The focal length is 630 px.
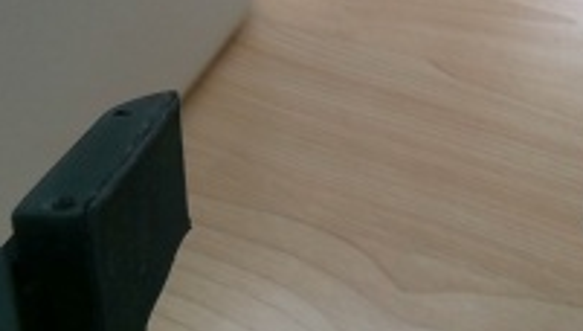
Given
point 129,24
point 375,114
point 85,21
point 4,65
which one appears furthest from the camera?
point 375,114

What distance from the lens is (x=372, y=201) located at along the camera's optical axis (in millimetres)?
237

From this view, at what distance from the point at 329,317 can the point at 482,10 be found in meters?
0.17

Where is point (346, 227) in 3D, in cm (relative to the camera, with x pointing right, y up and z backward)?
(2.0, -2.2, -23.2)

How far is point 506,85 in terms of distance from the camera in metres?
0.27

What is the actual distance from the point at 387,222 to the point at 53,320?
17.1cm

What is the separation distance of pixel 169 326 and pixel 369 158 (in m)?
0.10

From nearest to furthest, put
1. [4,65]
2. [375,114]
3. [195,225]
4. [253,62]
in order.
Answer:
[4,65] < [195,225] < [375,114] < [253,62]

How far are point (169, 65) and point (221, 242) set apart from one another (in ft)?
0.24

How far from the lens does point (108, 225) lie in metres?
0.07

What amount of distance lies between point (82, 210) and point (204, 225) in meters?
0.17

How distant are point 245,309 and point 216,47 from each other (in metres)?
0.12

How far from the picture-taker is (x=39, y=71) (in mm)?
184

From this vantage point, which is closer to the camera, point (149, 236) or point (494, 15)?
point (149, 236)

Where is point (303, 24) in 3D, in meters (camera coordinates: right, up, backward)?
(0.006, 0.069, -0.305)

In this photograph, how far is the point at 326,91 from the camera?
275mm

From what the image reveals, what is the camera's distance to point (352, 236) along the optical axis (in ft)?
0.75

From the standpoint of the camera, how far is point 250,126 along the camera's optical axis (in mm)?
267

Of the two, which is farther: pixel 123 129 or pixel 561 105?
pixel 561 105

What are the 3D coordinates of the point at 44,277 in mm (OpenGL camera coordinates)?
(-26, -12, -70)

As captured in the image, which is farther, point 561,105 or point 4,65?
point 561,105

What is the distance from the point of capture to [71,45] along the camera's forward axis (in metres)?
0.19

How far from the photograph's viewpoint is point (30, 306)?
0.07 metres
